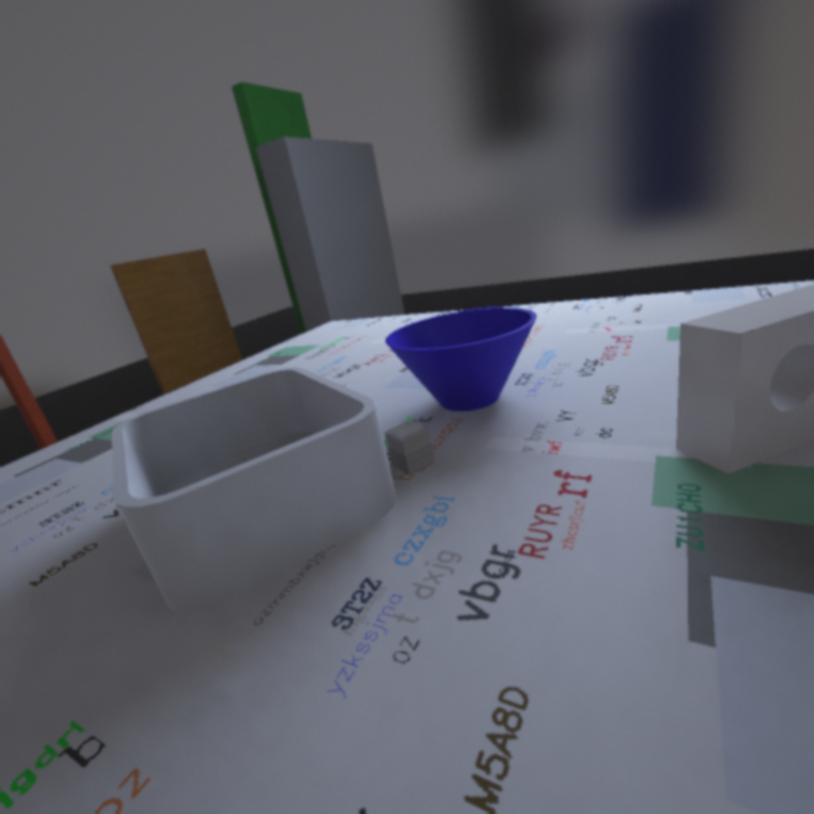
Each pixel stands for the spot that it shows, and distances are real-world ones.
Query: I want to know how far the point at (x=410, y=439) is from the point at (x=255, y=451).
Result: 14.9 cm
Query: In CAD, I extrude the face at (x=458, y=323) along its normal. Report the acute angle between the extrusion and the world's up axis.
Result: 61°
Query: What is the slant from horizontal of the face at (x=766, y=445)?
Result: 90°
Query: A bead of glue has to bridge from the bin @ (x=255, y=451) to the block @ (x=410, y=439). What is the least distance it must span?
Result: 1.4 cm
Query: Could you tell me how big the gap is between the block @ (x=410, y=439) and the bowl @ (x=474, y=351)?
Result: 5.1 cm
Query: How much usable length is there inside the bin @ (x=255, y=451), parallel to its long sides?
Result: 15.4 cm
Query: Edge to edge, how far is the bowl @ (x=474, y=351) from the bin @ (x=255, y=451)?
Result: 6.1 cm
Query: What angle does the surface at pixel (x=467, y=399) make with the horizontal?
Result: 60°
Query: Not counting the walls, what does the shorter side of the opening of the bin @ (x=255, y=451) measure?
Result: 12.5 cm
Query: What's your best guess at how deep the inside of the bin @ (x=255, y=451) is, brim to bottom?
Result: 5.6 cm
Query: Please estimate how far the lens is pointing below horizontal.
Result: 22°
